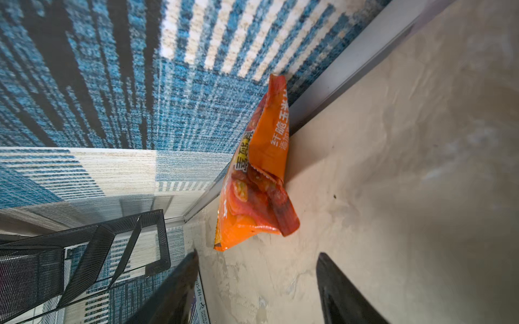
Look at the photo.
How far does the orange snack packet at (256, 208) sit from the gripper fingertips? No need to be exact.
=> 3 cm
